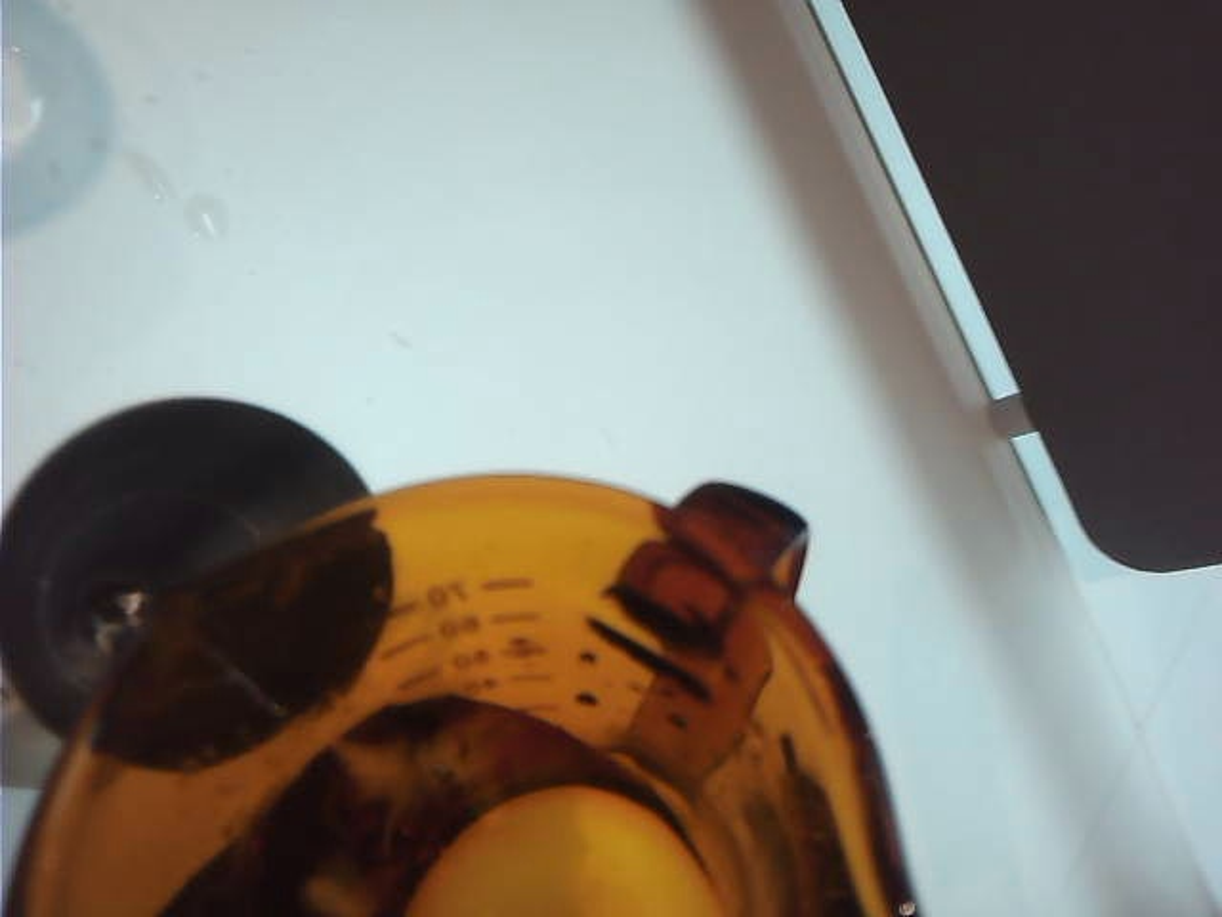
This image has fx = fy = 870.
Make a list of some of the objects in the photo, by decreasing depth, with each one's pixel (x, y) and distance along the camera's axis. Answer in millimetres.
black flat panel: [1070, 153], 411 mm
black round object: [142, 501], 98 mm

